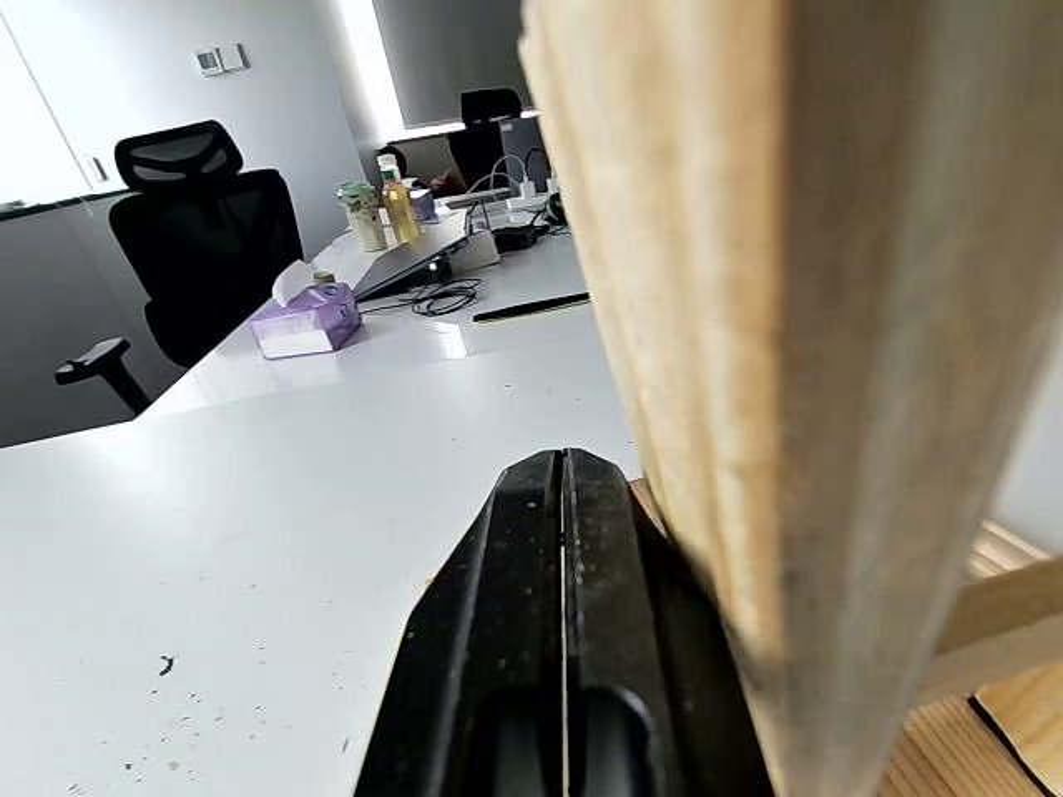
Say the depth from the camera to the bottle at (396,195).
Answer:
111.3 cm.
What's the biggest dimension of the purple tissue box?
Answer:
13.5 cm.
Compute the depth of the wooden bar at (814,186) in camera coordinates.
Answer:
4.3 cm.
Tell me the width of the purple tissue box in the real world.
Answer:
8.0 cm.
